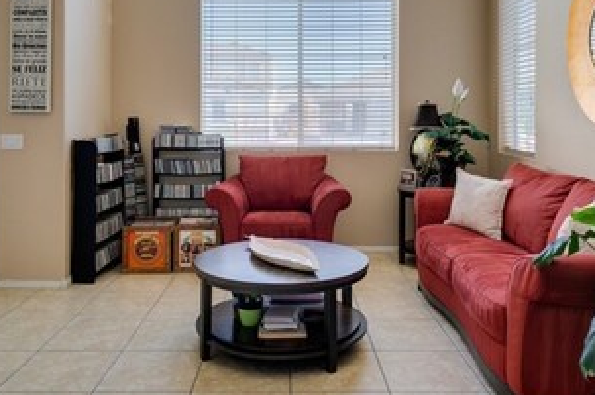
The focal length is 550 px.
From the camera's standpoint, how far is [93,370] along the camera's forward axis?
3.01m

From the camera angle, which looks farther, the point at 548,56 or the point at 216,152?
the point at 216,152

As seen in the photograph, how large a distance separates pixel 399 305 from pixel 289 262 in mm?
1283

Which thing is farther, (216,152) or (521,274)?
(216,152)

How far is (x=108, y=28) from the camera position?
4.92 m

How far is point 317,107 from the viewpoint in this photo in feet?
17.1

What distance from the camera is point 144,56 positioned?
5.05 metres

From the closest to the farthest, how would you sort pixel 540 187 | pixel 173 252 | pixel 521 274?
pixel 521 274, pixel 540 187, pixel 173 252

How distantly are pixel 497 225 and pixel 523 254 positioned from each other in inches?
16.5

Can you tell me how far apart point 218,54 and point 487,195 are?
2781 millimetres

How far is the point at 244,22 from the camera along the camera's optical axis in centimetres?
507

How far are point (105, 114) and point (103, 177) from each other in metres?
0.83

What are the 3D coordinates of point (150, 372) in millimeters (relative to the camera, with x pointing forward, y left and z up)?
(2990, 760, -870)

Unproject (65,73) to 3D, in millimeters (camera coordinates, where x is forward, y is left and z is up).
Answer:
(4039, 1761, 948)

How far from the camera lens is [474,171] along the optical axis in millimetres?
5293

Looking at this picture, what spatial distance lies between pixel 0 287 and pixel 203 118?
217cm

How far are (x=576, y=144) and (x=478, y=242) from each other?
94 cm

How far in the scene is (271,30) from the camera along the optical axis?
200 inches

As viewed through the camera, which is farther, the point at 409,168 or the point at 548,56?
the point at 409,168

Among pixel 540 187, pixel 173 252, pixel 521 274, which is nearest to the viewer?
pixel 521 274

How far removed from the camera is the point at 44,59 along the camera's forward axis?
13.0 feet

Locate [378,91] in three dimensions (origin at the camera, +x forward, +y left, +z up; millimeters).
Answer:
(5199, -772, 1039)

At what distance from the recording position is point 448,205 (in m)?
4.17
